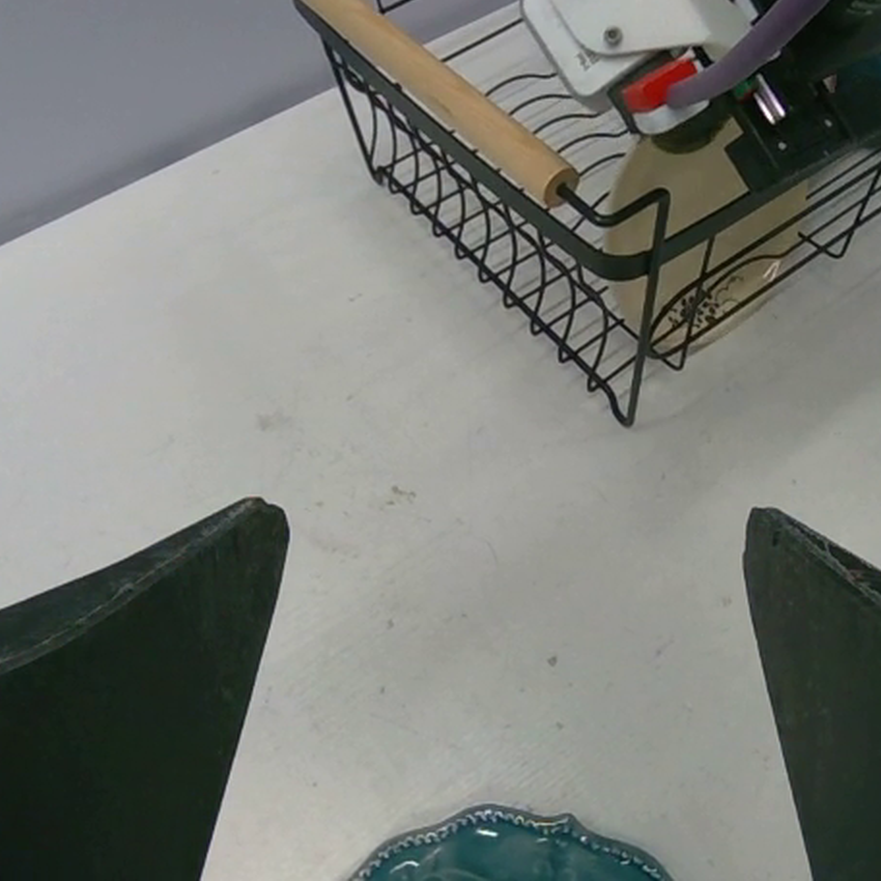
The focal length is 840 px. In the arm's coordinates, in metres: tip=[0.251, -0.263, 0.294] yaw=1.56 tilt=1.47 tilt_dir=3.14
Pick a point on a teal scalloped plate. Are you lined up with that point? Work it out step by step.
Teal scalloped plate: at (499, 843)
Going straight down, the gripper lands at: (550, 803)
Gap right in the picture ≈ -0.021 m
Gap up in the picture ≈ -0.019 m
Picture right, in the arm's axes = (cos(yaw), sin(yaw)) = (cos(1.56), sin(1.56)) = (0.011, 1.000)
Picture up, in the arm's axes = (-sin(yaw), cos(yaw)) = (-1.000, 0.011)
Move = gap right × picture right + gap up × picture up = -0.021 × (0.011, 1.000) + (-0.019) × (-1.000, 0.011) = (0.019, -0.021) m
New position = tip + move = (0.251, -0.263) + (0.019, -0.021) = (0.270, -0.284) m
Distance to move = √(0.019² + (-0.021)²) = 0.028 m
Lined up (within 0.02 m)? 0.028 ≥ 0.02, so no
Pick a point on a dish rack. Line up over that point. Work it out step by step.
Dish rack: at (493, 155)
Going straight down, the gripper lands at: (550, 803)
Gap right in the picture ≈ -0.018 m
Gap up in the picture ≈ 0.205 m
Picture right, in the arm's axes = (cos(yaw), sin(yaw)) = (cos(1.56), sin(1.56)) = (0.011, 1.000)
Picture up, in the arm's axes = (-sin(yaw), cos(yaw)) = (-1.000, 0.011)
Move = gap right × picture right + gap up × picture up = -0.018 × (0.011, 1.000) + 0.205 × (-1.000, 0.011) = (-0.205, -0.016) m
New position = tip + move = (0.251, -0.263) + (-0.205, -0.016) = (0.046, -0.279) m
Distance to move = √((-0.205)² + (-0.016)²) = 0.206 m
Lined up before the move (within 0.02 m)? 0.206 ≥ 0.02, so no
